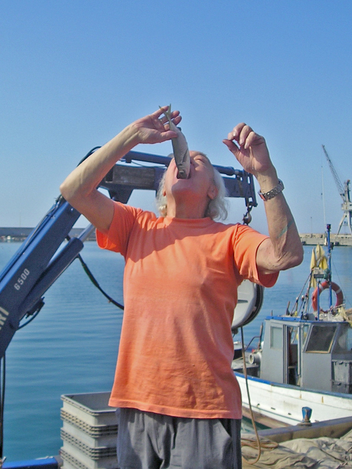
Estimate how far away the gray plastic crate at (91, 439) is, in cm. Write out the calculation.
Edge pixels: (61, 428), (116, 439)
Physical size ≈ 34.6 cm
Size in the image = √((116 - 61)² + (439 - 428)²) = 56 px
Focal length ≈ 550 px
Depth = focal length × physical size / size in the image = 550 × 34.6 / 56 = 339.8 cm
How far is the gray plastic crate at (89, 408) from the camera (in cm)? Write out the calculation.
Edge pixels: (65, 410), (115, 408)
Physical size ≈ 32.4 cm
Size in the image = √((115 - 65)² + (410 - 408)²) = 50 px
Depth = focal length × physical size / size in the image = 550 × 32.4 / 50 = 356.4 cm
